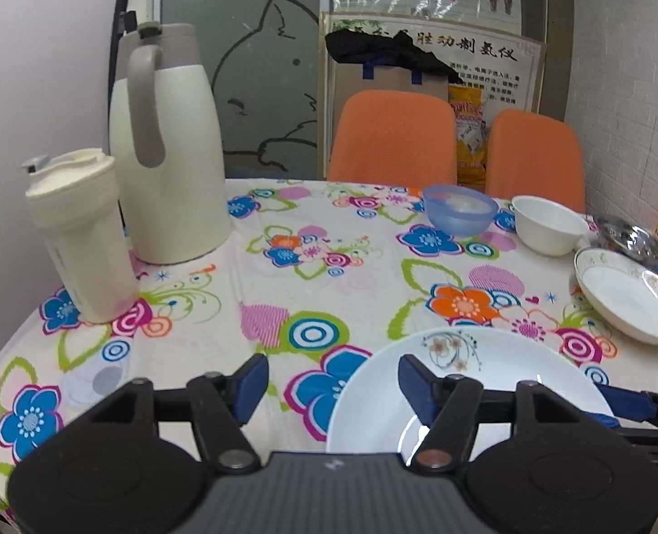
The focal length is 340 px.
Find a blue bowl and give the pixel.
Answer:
[460,209]

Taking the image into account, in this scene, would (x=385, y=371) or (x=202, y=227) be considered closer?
(x=385, y=371)

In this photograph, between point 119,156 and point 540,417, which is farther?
point 119,156

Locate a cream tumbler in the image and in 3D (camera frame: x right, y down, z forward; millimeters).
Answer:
(80, 241), at (-196, -22, 213)

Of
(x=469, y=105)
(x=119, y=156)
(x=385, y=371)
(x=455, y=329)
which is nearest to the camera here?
(x=385, y=371)

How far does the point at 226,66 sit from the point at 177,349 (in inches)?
59.02

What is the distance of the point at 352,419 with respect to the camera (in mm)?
163

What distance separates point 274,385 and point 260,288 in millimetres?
114

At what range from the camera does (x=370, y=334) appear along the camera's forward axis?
25.9cm

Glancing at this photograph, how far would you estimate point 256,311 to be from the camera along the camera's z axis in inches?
11.04

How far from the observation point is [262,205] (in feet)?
1.550

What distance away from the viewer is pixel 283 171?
1.558 m

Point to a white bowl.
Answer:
(548, 225)

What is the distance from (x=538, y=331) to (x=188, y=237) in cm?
35.7

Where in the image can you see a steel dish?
(630, 241)

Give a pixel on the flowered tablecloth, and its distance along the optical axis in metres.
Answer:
(281,295), 0.300 metres

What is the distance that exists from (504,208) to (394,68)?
2.684 feet

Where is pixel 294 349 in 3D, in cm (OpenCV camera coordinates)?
(-2.6, 6.1, 24.5)

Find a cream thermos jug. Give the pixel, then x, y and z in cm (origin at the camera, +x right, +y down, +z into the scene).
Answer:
(168,159), at (-15.3, -10.3, 28.4)

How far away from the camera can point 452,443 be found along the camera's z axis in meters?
0.063

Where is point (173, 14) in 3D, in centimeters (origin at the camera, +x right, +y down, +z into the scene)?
(-76.3, -123.5, 116.2)

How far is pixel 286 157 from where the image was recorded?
4.994ft

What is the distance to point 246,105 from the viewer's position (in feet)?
4.607
